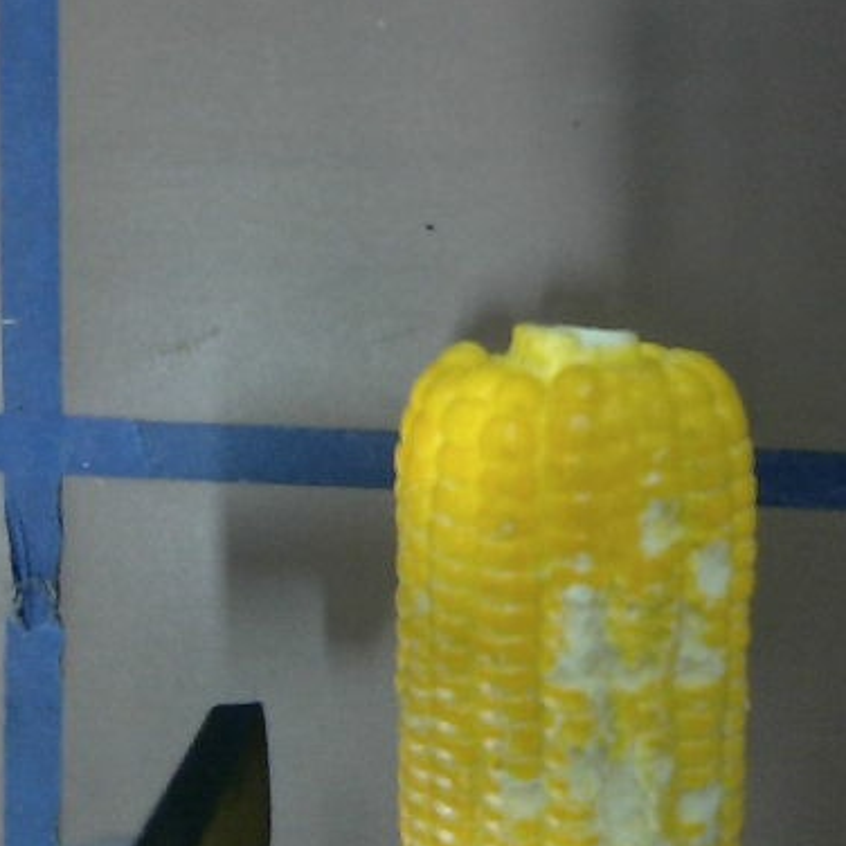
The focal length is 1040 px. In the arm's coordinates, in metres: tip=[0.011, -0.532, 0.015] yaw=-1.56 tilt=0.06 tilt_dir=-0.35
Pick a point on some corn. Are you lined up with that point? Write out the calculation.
Corn: at (577, 482)
Spot straight below the gripper: (577, 724)
Error right in the image ≈ -0.003 m
Error up in the image ≈ 0.043 m
Image right, in the arm's axes = (cos(yaw), sin(yaw)) = (cos(-1.56), sin(-1.56)) = (0.011, -1.000)
Image up, in the arm's axes = (-sin(yaw), cos(yaw)) = (1.000, 0.011)
Move = error right × image right + error up × image up = -0.003 × (0.011, -1.000) + 0.043 × (1.000, 0.011) = (0.043, 0.003) m
New position = tip + move = (0.011, -0.532) + (0.043, 0.003) = (0.054, -0.529) m
Distance to move = √(0.043² + 0.003²) = 0.043 m
Lined up (within 0.02 m)? 0.043 ≥ 0.02, so no
